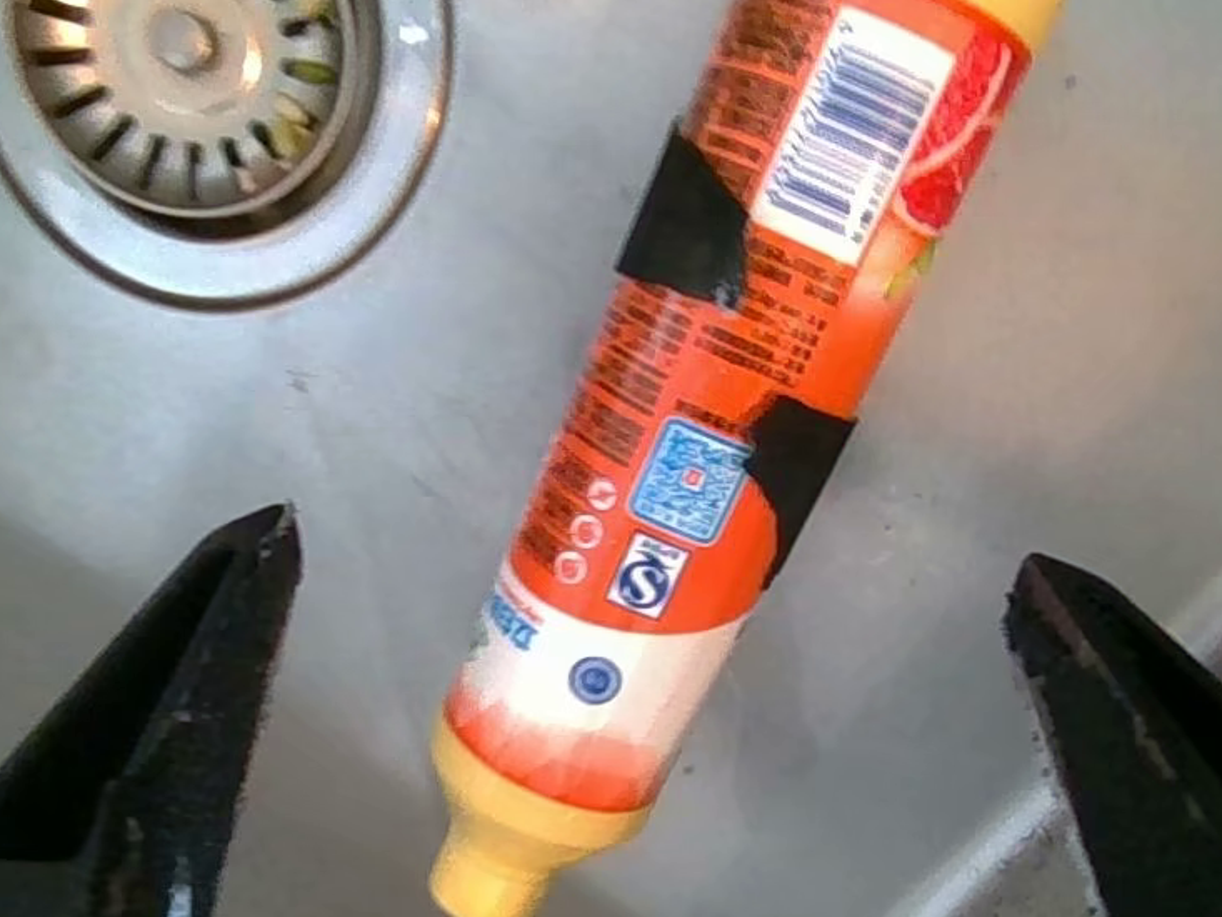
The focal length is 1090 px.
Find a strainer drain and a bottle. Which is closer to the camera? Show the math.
Strainer drain: at (199, 124), depth ≈ 24.3 cm
Bottle: at (717, 409), depth ≈ 19.4 cm
Comparison: 19.4 < 24.3
Closer to the camera: bottle
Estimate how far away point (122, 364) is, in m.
0.26
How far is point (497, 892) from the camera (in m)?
0.25
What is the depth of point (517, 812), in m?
0.23
